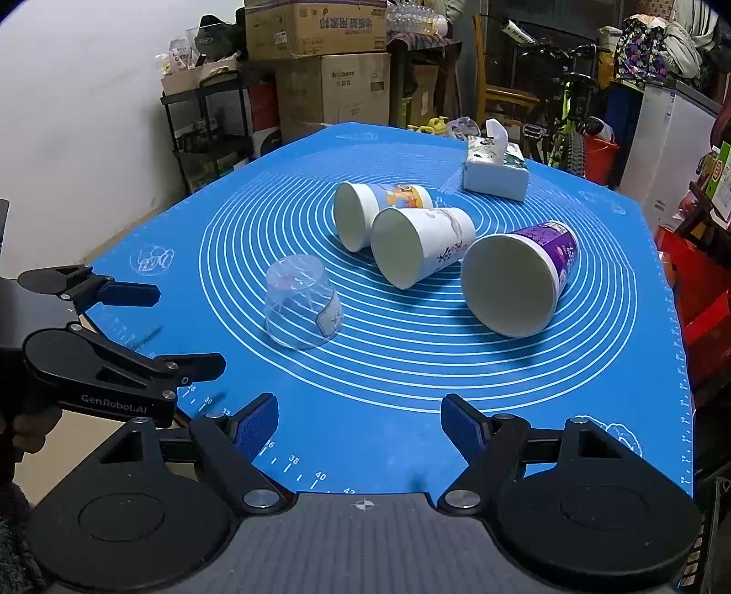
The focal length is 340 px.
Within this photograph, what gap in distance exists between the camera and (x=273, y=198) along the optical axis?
1.430 feet

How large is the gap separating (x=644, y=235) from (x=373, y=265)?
460mm

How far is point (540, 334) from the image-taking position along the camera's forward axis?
264 millimetres

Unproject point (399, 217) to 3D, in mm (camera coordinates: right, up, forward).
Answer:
(28, 84, 265)

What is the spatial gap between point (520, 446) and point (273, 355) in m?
0.209

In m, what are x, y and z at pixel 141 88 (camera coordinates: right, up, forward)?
(-0.902, 0.941, 0.904)

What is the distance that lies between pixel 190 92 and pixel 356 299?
44.91 inches

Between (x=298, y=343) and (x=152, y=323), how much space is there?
0.151m

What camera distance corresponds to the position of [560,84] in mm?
1060

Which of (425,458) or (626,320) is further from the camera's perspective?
(626,320)

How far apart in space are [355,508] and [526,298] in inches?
8.49

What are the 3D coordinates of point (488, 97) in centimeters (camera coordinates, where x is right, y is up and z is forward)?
(73.9, 135.6, 163.6)

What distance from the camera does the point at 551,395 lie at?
0.731ft

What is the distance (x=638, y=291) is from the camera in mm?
305

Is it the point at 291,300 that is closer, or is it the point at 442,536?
the point at 442,536

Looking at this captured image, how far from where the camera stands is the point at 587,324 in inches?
10.69

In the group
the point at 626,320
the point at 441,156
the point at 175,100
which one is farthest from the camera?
the point at 175,100

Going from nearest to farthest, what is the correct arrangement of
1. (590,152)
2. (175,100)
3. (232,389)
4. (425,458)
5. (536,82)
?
(425,458) < (232,389) < (175,100) < (590,152) < (536,82)

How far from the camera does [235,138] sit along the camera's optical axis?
3.771 ft

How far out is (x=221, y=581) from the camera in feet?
0.113

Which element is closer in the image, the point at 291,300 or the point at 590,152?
the point at 291,300

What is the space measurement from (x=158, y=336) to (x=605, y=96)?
8.945ft

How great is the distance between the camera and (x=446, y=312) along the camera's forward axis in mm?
283
